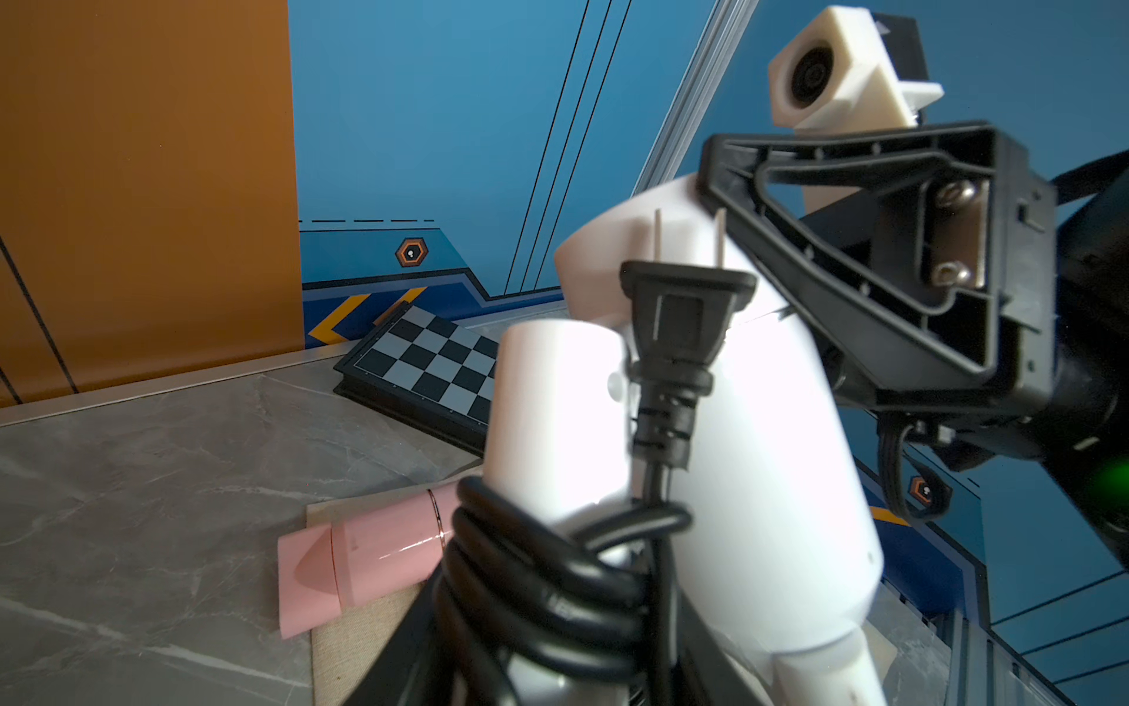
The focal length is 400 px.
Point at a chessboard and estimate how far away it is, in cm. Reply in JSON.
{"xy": [417, 371], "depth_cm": 48.9}
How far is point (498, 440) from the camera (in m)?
0.079
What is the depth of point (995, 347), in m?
0.084
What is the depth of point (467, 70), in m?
0.443
